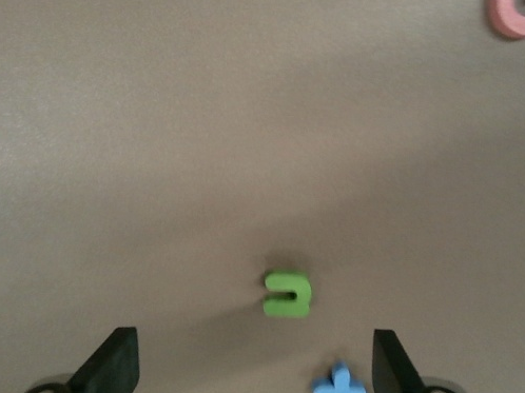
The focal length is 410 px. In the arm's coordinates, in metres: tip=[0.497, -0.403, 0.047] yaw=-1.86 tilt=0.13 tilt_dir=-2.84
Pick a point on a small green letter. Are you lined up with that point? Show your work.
Small green letter: at (289, 296)
Spot straight below the gripper: (253, 294)
Error right in the image ≈ 0.019 m
Error up in the image ≈ -0.001 m
Image right, in the arm's axes = (cos(yaw), sin(yaw)) = (cos(-1.86), sin(-1.86)) = (-0.285, -0.958)
Image up, in the arm's axes = (-sin(yaw), cos(yaw)) = (0.958, -0.285)
Move = error right × image right + error up × image up = 0.019 × (-0.285, -0.958) + (-0.001) × (0.958, -0.285) = (-0.006, -0.018) m
Goal = tip + move = (0.497, -0.403) + (-0.006, -0.018) = (0.491, -0.421) m
Length of the move = √((-0.006)² + (-0.018)²) = 0.019 m
Lined up (within 0.02 m)? 0.019 < 0.02, so yes
